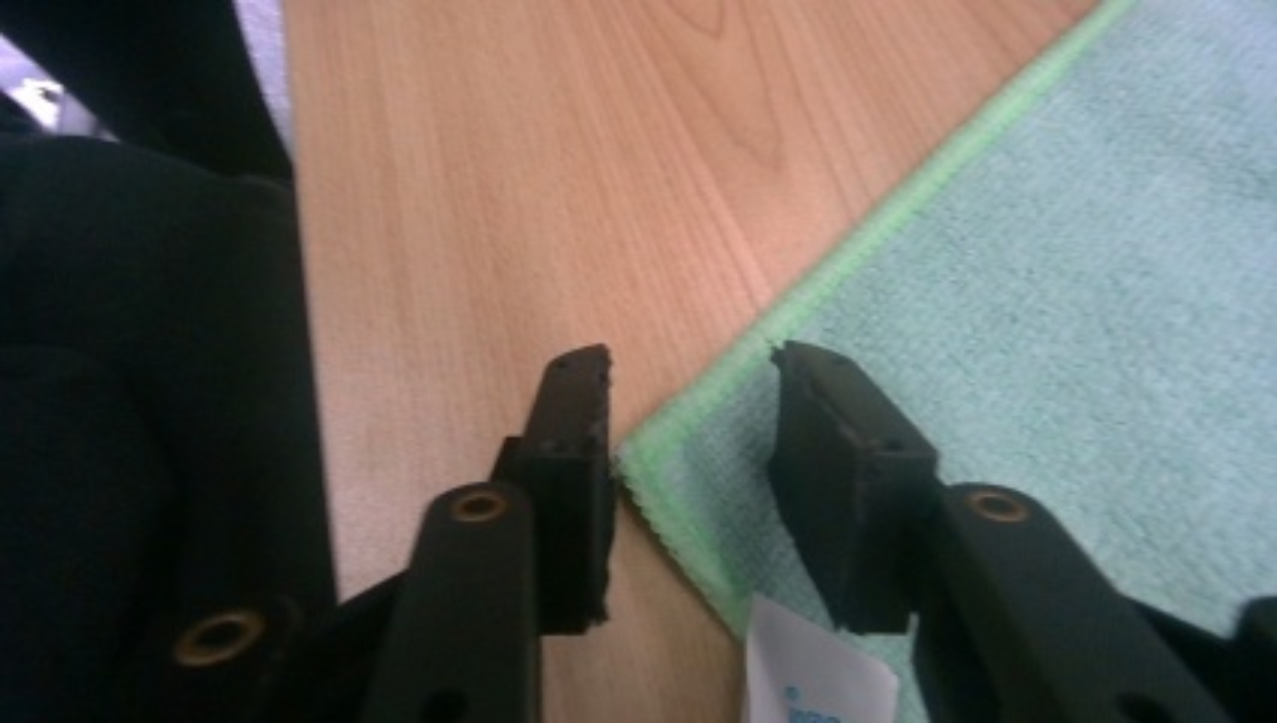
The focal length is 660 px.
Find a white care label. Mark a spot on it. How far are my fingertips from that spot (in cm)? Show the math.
Where the fingertips would meet: pixel (689, 399), depth: about 11.2 cm
White care label: pixel (799, 679), depth: about 8.1 cm
Ahead = object depth - fingertip depth = 8.1 - 11.2 = -3.1 cm
Right of the fingertips: about 1.1 cm
Down from the fingertips: about 3.3 cm
Total distance = sqrt(ahead^2 + right^2 + down^2) = sqrt((-3.1)^2 + 1.1^2 + 3.3^2) = 4.7 cm
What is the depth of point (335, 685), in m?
0.061
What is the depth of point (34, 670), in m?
0.103
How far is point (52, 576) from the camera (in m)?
0.107
